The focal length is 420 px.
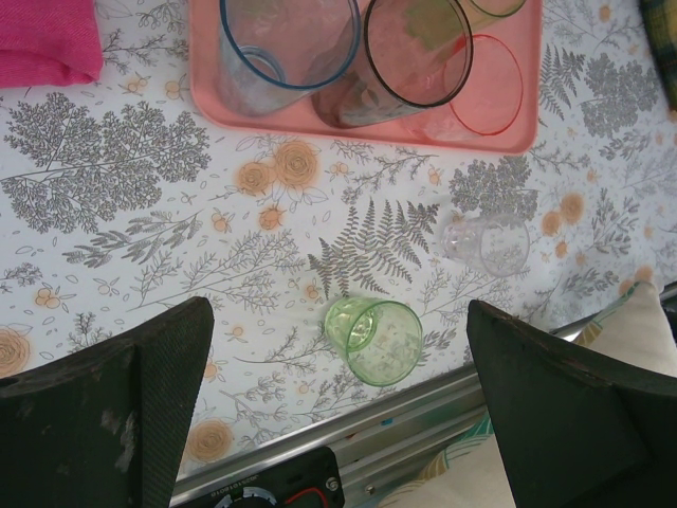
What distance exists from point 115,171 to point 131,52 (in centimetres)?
9.7

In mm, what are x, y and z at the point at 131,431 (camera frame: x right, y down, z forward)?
(-46, 40, 92)

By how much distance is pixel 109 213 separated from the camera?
0.33 metres

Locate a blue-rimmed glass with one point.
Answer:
[286,48]

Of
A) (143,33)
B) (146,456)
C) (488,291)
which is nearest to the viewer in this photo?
(146,456)

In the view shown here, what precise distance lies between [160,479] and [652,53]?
0.74 m

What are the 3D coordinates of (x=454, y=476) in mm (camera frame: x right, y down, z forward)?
(107, 197, 365)

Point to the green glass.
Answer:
(376, 337)

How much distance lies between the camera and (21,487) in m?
0.07

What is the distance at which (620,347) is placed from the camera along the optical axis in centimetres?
43.2

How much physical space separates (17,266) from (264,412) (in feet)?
0.79

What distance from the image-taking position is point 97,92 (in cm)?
32.4

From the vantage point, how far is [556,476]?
0.285 feet

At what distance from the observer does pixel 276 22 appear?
0.31 meters

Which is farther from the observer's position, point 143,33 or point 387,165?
point 387,165

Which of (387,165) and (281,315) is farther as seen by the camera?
(387,165)

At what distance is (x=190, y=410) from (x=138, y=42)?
32.0 centimetres

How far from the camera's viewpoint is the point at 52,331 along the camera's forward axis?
0.33 metres

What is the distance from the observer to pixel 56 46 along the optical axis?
288 mm
